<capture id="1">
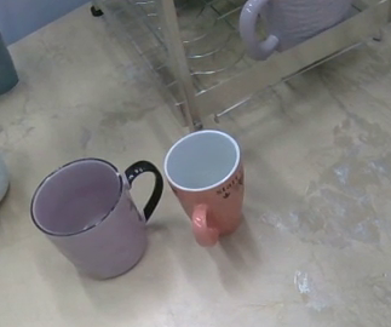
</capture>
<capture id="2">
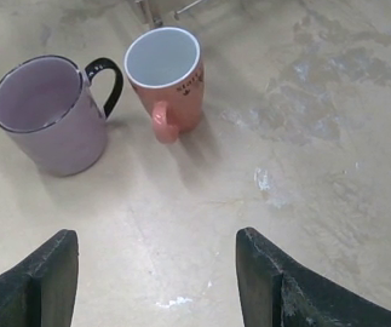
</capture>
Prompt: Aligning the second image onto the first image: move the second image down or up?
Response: down

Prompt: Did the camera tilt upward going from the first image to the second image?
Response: no

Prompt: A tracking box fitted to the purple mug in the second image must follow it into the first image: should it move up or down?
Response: down

